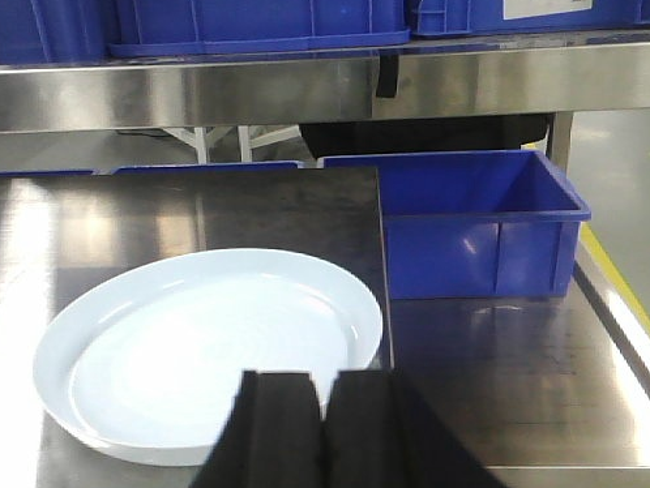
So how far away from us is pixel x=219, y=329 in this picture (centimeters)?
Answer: 37.8
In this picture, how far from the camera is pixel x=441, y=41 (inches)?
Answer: 27.3
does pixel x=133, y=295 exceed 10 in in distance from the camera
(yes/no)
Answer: yes
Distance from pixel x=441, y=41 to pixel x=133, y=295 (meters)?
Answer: 0.458
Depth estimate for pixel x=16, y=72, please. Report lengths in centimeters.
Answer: 60.1
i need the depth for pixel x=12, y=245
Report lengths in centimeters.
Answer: 50.8
